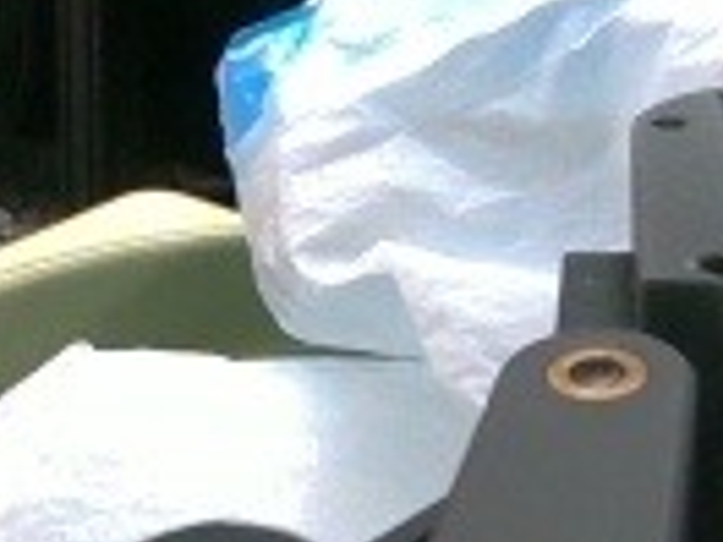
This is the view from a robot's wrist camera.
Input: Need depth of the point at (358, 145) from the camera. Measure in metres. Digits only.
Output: 0.165
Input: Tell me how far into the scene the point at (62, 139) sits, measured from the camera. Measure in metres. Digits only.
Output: 1.802
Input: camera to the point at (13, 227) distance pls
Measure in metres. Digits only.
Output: 2.036
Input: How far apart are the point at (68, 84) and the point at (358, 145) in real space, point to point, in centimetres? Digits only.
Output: 163.7
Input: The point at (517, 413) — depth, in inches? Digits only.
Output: 2.9
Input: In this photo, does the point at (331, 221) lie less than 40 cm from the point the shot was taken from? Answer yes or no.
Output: yes
